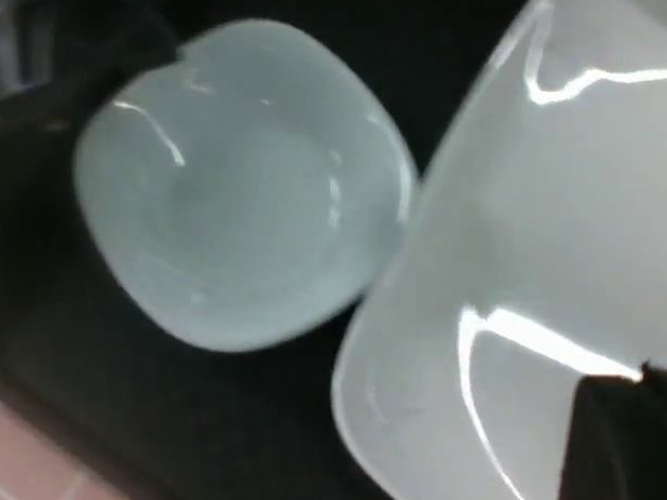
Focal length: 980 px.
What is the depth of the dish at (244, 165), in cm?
39.6
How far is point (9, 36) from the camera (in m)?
0.258
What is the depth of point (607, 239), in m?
0.389
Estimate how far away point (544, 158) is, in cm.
40.2
